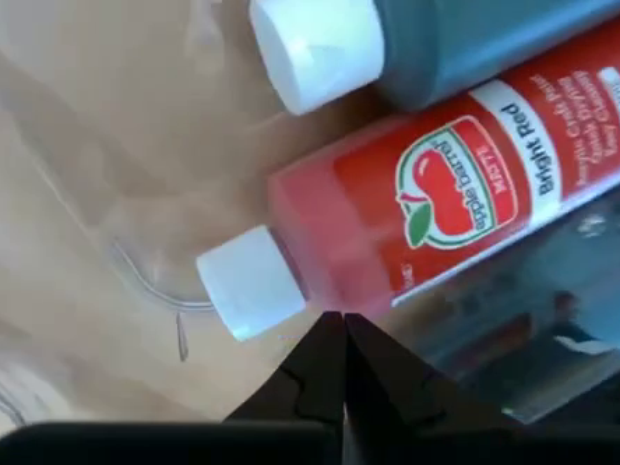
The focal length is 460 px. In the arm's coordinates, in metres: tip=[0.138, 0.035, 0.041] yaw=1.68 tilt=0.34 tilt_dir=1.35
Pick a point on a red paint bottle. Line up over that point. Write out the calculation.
Red paint bottle: pixel (483, 176)
Going straight down, the gripper lands at: (319, 293)
Error right in the image ≈ 0.040 m
Error up in the image ≈ 0.032 m
Image right, in the arm's axes = (cos(yaw), sin(yaw)) = (cos(1.68), sin(1.68)) = (-0.109, 0.994)
Image up, in the arm's axes = (-sin(yaw), cos(yaw)) = (-0.994, -0.109)
Move = error right × image right + error up × image up = 0.040 × (-0.109, 0.994) + 0.032 × (-0.994, -0.109) = (-0.036, 0.036) m
Target = tip + move = (0.138, 0.035) + (-0.036, 0.036) = (0.102, 0.071) m
Distance to move = √((-0.036)² + 0.036²) = 0.051 m
Lined up before the move (within 0.02 m)? 0.051 ≥ 0.02, so no
